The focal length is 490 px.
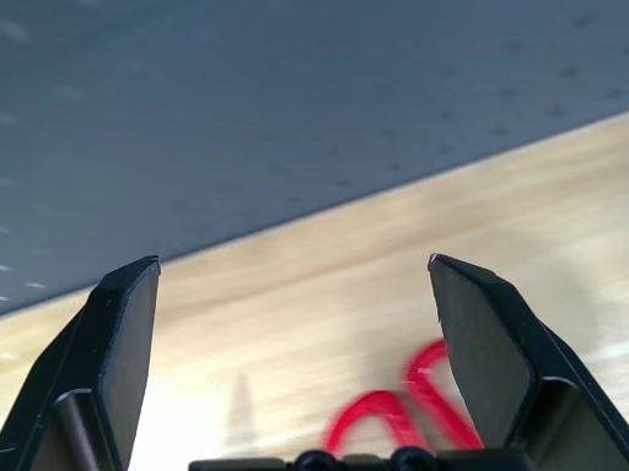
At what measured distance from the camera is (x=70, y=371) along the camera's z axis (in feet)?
0.26

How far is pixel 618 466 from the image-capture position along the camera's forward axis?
0.07 meters

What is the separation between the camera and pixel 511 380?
9.1 cm

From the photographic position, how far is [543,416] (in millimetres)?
87

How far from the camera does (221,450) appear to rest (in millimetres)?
228

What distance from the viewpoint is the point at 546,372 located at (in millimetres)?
84
